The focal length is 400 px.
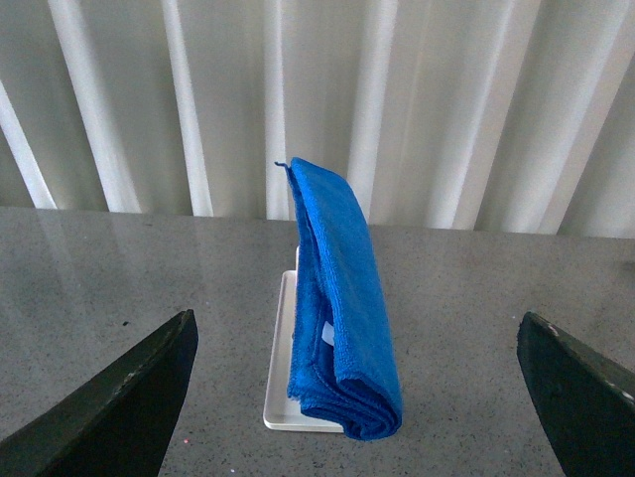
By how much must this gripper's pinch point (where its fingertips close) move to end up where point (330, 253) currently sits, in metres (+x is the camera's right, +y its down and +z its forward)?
(0.003, -0.014, 0.233)

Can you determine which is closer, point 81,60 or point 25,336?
point 25,336

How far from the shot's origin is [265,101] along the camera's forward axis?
62.9 cm

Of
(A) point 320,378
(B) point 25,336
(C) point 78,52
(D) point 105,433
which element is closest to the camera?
(D) point 105,433

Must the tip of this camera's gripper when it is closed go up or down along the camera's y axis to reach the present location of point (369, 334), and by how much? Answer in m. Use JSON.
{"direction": "down", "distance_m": 0.046}

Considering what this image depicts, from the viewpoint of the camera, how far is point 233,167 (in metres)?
0.708

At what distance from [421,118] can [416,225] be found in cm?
20.9

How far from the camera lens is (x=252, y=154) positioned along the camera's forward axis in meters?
0.711

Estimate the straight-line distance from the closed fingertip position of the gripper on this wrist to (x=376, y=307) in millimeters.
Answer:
247

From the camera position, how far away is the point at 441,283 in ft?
1.924

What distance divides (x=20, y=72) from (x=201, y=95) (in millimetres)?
289

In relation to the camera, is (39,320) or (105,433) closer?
(105,433)

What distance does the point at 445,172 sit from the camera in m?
0.690

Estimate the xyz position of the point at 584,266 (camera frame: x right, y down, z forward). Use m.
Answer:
(0.440, 0.036, 0.644)

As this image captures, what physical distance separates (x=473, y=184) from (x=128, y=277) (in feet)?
1.902

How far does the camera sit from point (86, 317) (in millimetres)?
495

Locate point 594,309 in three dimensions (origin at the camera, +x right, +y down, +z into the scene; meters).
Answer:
(0.390, 0.091, 0.550)

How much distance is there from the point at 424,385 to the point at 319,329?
0.634 feet

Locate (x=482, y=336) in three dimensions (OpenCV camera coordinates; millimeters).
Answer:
(208, 115, 495)

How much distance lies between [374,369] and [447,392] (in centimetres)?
19.4

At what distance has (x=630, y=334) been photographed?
0.510 meters

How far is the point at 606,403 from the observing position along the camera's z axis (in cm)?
7.3

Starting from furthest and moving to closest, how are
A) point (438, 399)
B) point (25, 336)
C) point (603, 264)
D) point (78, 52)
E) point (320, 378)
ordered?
point (603, 264)
point (78, 52)
point (25, 336)
point (438, 399)
point (320, 378)

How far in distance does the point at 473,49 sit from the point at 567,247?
1.249ft

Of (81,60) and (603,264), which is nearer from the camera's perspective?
(81,60)

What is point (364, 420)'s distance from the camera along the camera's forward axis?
285 mm

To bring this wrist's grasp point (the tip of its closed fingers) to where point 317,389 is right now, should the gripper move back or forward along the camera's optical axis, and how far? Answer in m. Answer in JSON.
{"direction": "forward", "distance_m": 0.165}
